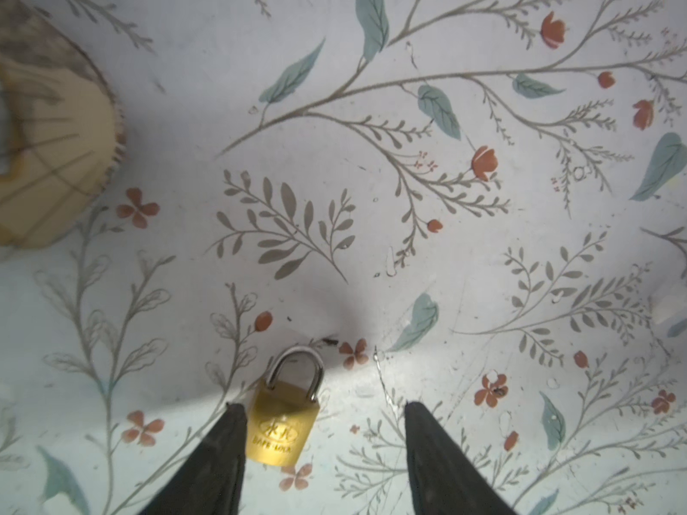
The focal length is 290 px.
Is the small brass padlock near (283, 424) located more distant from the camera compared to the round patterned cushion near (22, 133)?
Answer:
Yep
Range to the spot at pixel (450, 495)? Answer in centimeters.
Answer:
6.6 cm
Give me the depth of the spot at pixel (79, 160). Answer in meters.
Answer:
0.066 m
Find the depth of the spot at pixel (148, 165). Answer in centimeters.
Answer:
9.2 cm
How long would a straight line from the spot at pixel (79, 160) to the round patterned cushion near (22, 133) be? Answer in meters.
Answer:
0.010 m
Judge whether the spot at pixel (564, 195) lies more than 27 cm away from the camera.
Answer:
Nope
